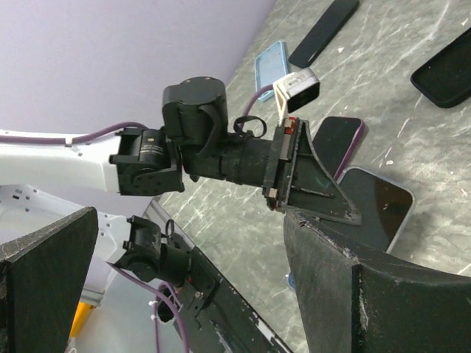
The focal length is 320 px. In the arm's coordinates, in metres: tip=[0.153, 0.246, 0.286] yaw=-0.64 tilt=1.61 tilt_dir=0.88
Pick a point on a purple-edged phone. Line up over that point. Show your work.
Purple-edged phone: pixel (339, 135)
Where the gripper would land: (438, 338)
Gap right in the picture ≈ 0.000 m
Gap up in the picture ≈ 0.268 m
Picture right, in the arm's axes = (cos(yaw), sin(yaw)) = (cos(-0.64), sin(-0.64)) = (0.802, -0.597)
Picture up, in the arm's axes = (-sin(yaw), cos(yaw)) = (0.597, 0.802)
Move = gap right × picture right + gap up × picture up = 0.000 × (0.802, -0.597) + 0.268 × (0.597, 0.802) = (0.160, 0.215) m
Target = tip + move = (0.153, 0.246) + (0.160, 0.215) = (0.313, 0.461) m
Distance to move = √(0.160² + 0.215²) = 0.268 m
Lined up to begin with (within 0.02 m)? 0.268 ≥ 0.02, so no
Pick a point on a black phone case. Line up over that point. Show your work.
Black phone case: pixel (469, 63)
Where the gripper would land: (438, 338)
Gap right in the picture ≈ 0.161 m
Gap up in the picture ≈ 0.253 m
Picture right, in the arm's axes = (cos(yaw), sin(yaw)) = (cos(-0.64), sin(-0.64)) = (0.802, -0.597)
Picture up, in the arm's axes = (-sin(yaw), cos(yaw)) = (0.597, 0.802)
Move = gap right × picture right + gap up × picture up = 0.161 × (0.802, -0.597) + 0.253 × (0.597, 0.802) = (0.280, 0.107) m
Target = tip + move = (0.153, 0.246) + (0.280, 0.107) = (0.433, 0.353) m
Distance to move = √(0.280² + 0.107²) = 0.300 m
Lined up to begin with (within 0.02 m)? 0.300 ≥ 0.02, so no
